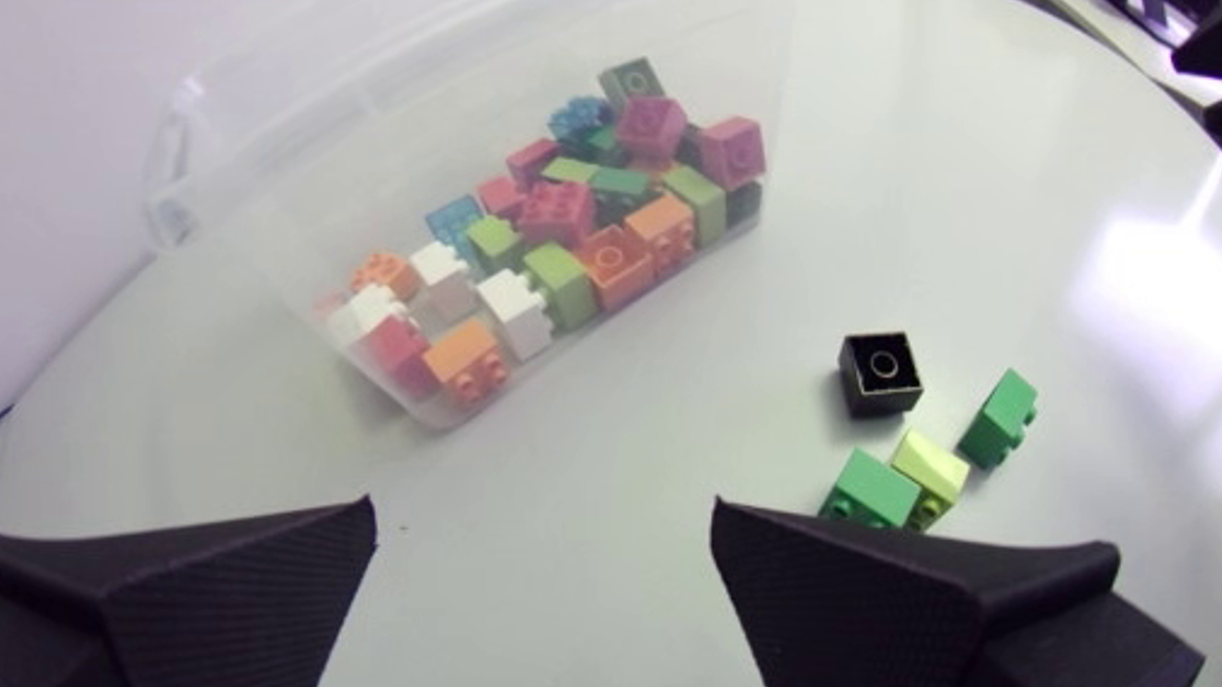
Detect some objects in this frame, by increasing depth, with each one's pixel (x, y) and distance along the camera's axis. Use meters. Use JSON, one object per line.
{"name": "lime green toy block", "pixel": [942, 475], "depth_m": 0.163}
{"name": "green toy block", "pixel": [1000, 424], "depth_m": 0.165}
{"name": "green toy block", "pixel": [869, 492], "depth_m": 0.170}
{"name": "orange toy block", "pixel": [388, 269], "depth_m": 0.178}
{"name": "red toy block", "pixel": [526, 165], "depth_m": 0.179}
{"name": "red toy block", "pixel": [502, 197], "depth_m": 0.184}
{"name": "lime green toy block", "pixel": [569, 170], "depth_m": 0.193}
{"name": "white toy block", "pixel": [444, 272], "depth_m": 0.194}
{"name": "lime green toy block", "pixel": [497, 245], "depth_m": 0.200}
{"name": "red toy block", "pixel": [649, 126], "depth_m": 0.200}
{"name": "red toy block", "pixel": [395, 344], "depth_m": 0.206}
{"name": "red toy block", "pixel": [562, 214], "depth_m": 0.208}
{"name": "white toy block", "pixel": [506, 296], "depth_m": 0.225}
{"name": "green toy block", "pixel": [562, 281], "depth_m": 0.238}
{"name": "orange toy block", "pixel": [468, 364], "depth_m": 0.239}
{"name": "red toy block", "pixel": [731, 151], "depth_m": 0.241}
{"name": "lime green toy block", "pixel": [695, 189], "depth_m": 0.247}
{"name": "red toy block", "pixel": [620, 264], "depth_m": 0.255}
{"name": "orange toy block", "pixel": [666, 226], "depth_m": 0.256}

